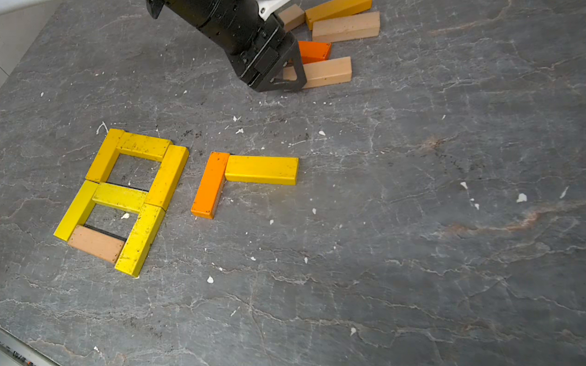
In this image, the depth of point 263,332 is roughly 312 mm.
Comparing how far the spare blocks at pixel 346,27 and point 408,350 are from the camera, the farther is the spare blocks at pixel 346,27.
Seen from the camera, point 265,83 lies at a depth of 377 mm.
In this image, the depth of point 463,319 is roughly 314 mm.
